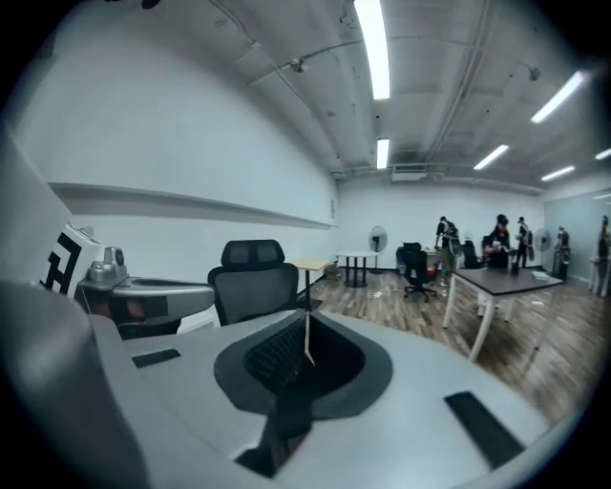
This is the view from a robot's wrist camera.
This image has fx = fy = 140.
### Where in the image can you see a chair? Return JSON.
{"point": [253, 282]}

